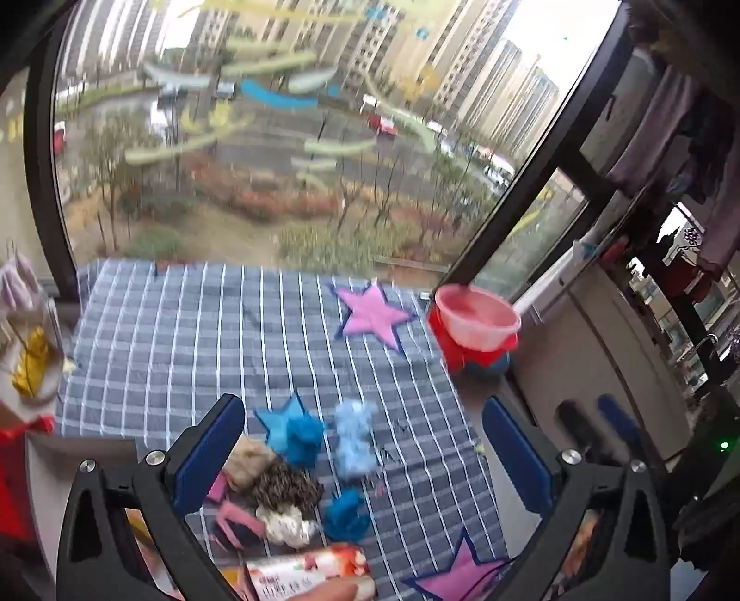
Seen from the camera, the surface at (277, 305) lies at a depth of 22.8 inches.
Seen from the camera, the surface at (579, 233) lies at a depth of 35.6 inches.
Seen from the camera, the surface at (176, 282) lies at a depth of 20.0 inches.
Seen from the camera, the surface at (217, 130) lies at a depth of 19.6 inches.
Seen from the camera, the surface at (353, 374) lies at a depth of 21.5 inches.
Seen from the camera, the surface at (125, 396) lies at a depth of 13.1 inches.
